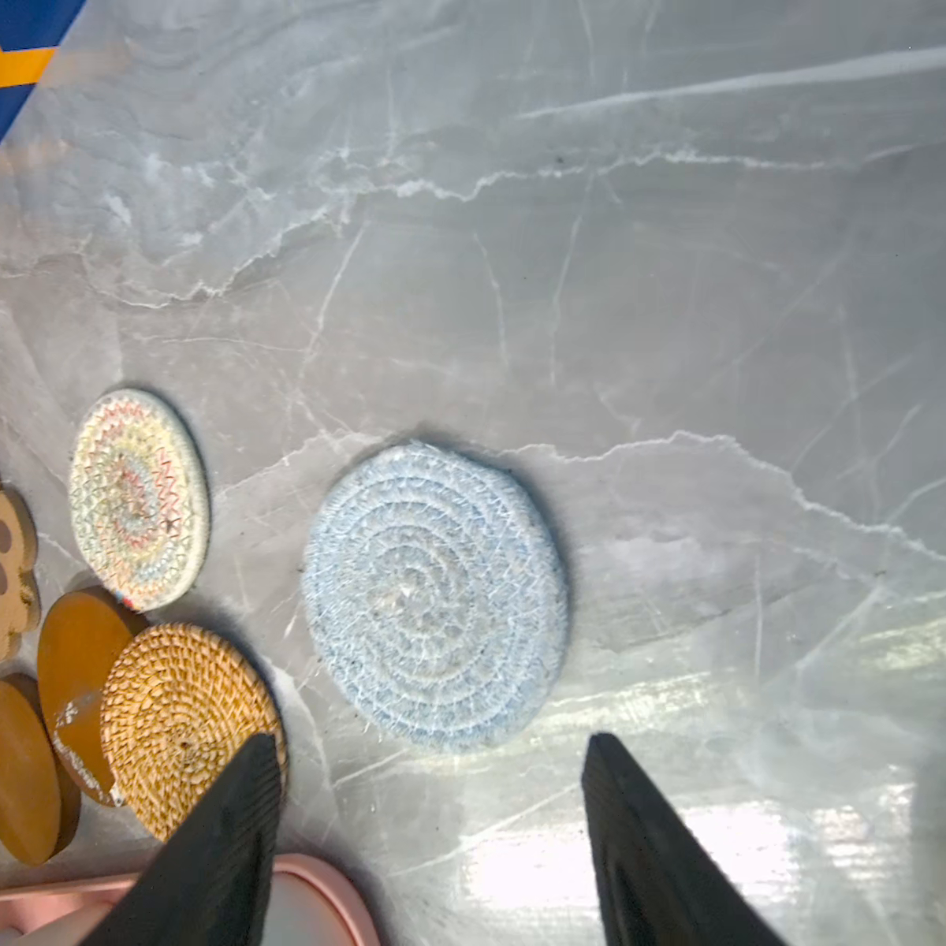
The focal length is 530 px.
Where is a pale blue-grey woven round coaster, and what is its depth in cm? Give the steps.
Location: (433, 594)
Endpoints: (385, 731), (488, 464)
Span in the image = sqrt((488 - 385)^2 + (731 - 464)^2) = 286 px
True span ≈ 10.5 cm
Depth = focal length * true span / span in the image = 530 * 10.5 / 286 = 19.5 cm
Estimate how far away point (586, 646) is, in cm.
17.2
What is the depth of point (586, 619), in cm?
17.1
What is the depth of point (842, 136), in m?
0.133
